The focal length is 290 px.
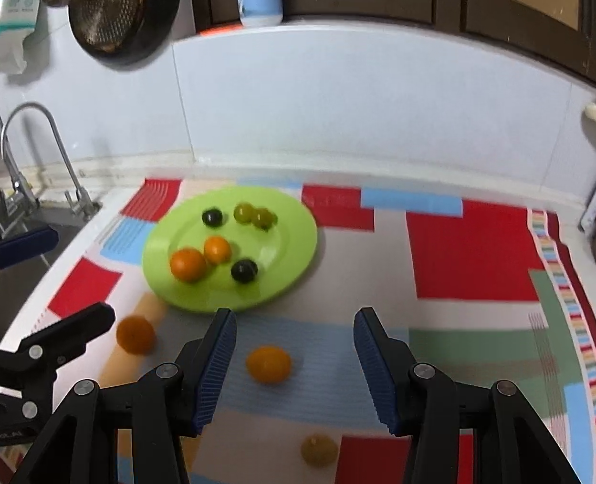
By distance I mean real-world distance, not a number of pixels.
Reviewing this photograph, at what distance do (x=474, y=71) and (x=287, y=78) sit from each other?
250 millimetres

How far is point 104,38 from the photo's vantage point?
0.28 meters

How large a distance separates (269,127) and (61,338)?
1.228 ft

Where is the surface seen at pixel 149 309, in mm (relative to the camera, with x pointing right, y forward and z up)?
(-166, 292, -76)

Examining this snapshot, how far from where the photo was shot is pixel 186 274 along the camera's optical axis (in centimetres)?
29.7

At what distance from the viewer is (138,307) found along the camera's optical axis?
0.29 m

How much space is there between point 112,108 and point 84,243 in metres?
0.24

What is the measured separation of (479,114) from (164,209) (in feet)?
1.60

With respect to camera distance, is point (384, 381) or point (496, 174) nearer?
point (384, 381)

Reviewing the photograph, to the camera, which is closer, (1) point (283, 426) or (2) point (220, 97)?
(1) point (283, 426)

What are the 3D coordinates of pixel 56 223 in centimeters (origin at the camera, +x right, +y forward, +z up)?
(-50.3, 45.9, 3.6)

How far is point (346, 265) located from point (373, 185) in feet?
0.47

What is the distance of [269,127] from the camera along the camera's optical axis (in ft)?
1.30

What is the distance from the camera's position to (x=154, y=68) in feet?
1.15

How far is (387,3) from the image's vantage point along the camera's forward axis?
0.965 ft

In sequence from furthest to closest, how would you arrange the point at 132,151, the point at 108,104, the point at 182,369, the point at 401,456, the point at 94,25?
1. the point at 132,151
2. the point at 108,104
3. the point at 94,25
4. the point at 401,456
5. the point at 182,369

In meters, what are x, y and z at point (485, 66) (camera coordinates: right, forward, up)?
(0.242, 0.270, 0.224)

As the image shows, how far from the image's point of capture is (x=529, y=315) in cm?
25.6

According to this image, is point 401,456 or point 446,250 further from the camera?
point 446,250

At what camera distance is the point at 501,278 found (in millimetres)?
301

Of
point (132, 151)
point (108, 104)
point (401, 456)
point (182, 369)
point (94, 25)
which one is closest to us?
point (182, 369)

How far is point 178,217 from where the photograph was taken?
0.39 metres

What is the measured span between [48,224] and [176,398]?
0.64m
